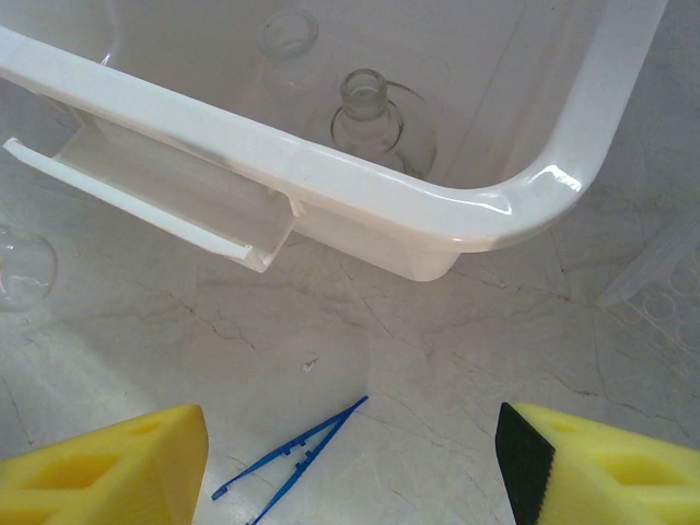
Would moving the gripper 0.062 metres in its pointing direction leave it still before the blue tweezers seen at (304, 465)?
yes
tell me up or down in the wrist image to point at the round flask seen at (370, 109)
Up in the wrist-cam view.
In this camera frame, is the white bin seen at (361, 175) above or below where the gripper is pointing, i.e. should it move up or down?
In the picture, up.
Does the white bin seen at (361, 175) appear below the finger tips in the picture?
No.
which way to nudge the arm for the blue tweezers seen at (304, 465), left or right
The answer is left.
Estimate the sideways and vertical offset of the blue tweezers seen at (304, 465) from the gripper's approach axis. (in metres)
It's 0.025 metres left and 0.142 metres down in the gripper's frame.
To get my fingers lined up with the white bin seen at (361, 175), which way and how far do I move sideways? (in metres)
About 0.002 metres right, I think.
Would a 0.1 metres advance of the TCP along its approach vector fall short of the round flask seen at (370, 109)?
yes
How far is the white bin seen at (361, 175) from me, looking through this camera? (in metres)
Close to 0.104 metres.
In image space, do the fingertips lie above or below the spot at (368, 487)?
In the 2D image, the fingertips are above the spot at (368, 487).
